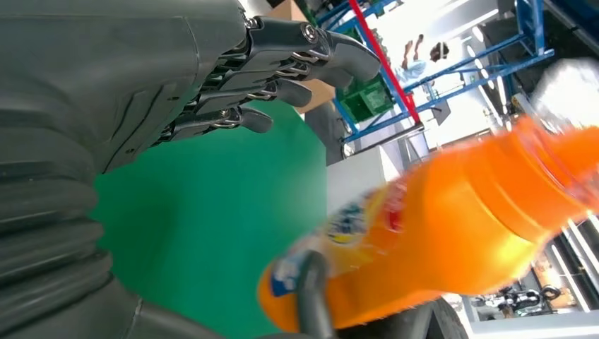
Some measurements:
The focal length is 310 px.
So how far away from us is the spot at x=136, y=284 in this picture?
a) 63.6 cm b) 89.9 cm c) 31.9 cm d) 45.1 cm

c

